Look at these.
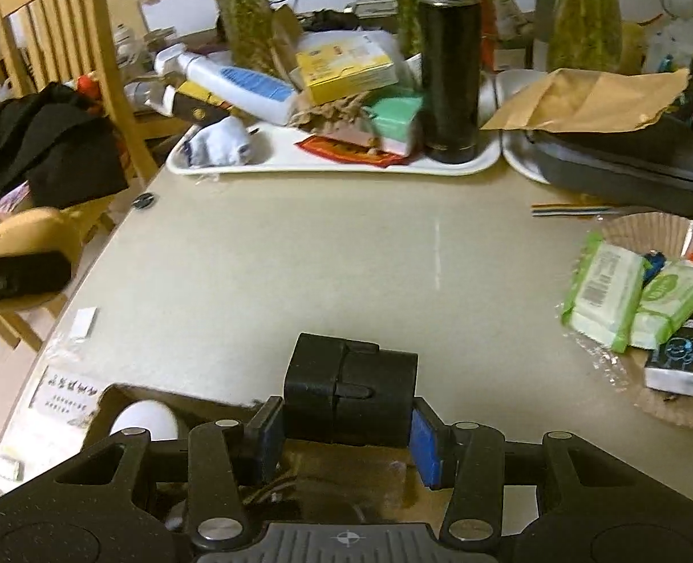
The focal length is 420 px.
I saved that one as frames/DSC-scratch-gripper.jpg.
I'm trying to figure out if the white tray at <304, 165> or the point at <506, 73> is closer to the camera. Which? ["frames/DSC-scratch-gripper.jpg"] The white tray at <304, 165>.
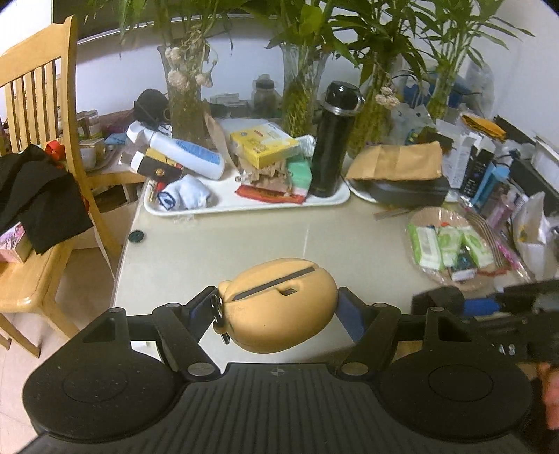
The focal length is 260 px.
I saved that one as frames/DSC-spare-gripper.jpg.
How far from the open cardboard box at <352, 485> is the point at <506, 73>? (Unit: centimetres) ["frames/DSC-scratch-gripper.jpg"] 61 cm.
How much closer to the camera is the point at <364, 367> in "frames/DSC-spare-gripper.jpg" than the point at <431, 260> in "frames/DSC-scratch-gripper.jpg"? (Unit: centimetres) 32 cm.
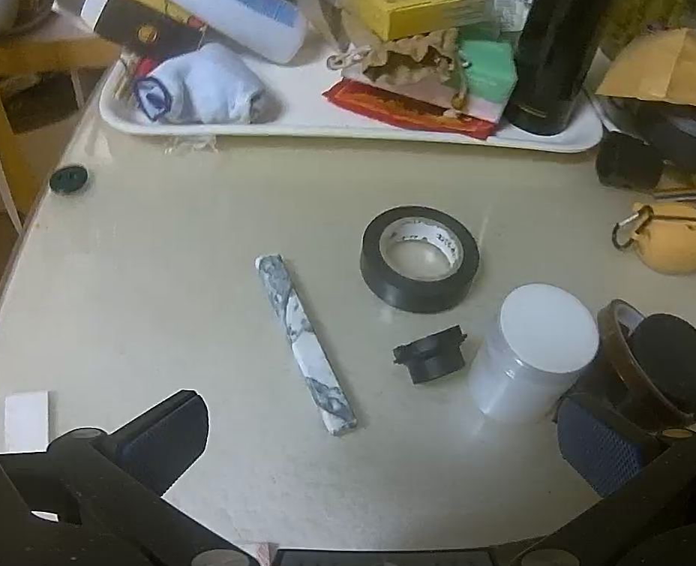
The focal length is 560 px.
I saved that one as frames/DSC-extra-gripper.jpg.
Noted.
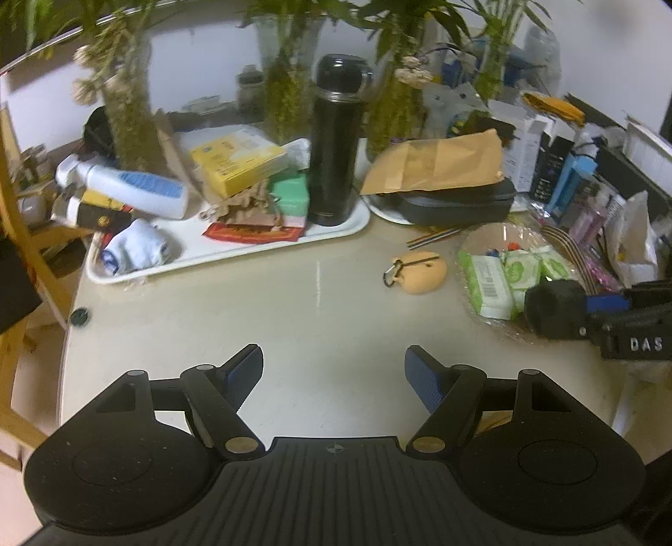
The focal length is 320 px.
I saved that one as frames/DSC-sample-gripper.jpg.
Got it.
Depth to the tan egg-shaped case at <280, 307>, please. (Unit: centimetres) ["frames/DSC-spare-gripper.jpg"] 12 cm.
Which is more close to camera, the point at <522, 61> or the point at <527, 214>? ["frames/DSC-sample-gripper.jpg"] The point at <527, 214>.
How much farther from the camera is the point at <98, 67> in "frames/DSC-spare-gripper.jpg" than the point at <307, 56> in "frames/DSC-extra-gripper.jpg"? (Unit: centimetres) 24 cm.
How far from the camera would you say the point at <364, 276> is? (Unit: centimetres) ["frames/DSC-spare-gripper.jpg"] 41 cm.
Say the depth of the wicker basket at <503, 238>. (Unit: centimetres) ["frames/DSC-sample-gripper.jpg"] 46 cm.
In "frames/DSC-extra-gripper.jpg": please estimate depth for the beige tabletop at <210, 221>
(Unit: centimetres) 36 cm.
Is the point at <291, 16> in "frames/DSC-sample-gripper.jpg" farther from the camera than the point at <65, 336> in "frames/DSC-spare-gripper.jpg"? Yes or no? No.
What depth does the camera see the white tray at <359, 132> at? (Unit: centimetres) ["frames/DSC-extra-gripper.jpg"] 40 cm.
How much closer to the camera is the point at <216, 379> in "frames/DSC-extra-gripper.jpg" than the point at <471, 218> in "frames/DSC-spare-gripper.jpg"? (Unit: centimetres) 19 cm.
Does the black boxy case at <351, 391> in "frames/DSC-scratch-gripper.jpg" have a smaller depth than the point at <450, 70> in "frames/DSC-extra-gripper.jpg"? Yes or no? Yes.
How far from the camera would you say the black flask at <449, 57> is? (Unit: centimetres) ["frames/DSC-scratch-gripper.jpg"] 37 cm.
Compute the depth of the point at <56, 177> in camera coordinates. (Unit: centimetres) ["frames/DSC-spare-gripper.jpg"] 43 cm.
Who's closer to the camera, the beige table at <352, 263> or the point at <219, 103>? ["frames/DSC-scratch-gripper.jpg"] The beige table at <352, 263>.
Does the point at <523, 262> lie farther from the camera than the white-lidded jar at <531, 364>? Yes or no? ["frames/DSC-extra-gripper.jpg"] Yes.
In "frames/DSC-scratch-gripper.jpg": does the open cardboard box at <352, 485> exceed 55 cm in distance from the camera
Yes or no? No.
